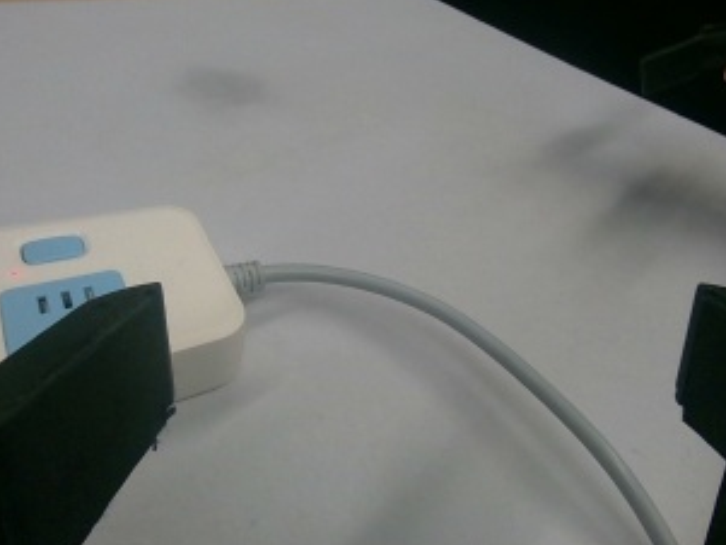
Operator: Where in the image can you see the strip?
Robot: (47, 290)
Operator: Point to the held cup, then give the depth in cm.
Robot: Held cup not found
